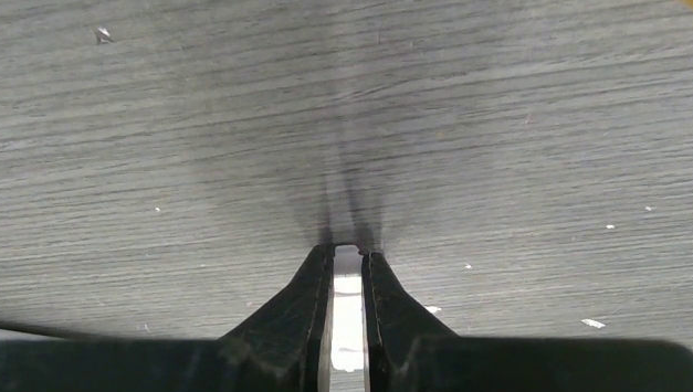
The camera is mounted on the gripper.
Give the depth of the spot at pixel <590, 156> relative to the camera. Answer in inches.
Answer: 5.1 inches
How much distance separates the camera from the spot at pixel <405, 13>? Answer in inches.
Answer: 4.1 inches
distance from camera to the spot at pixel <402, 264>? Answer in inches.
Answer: 6.2 inches
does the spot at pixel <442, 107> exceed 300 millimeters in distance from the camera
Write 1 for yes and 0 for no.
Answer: 0
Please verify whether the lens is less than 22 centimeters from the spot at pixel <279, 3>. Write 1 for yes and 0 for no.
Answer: 1
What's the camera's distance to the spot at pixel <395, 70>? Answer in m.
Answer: 0.114 meters
